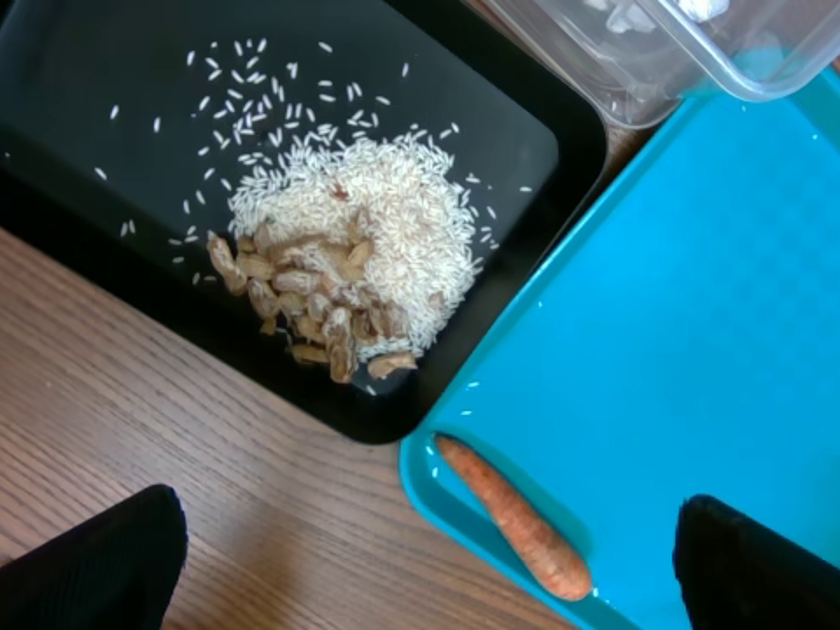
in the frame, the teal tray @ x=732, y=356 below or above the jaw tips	above
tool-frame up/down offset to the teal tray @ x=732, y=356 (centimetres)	8.6 down
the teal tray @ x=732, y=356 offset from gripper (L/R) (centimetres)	16.7 to the right
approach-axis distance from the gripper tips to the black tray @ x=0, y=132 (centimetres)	20.5
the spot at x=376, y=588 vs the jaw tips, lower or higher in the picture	lower
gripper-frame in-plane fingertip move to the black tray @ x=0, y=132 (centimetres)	20.3 to the left, 3.4 up
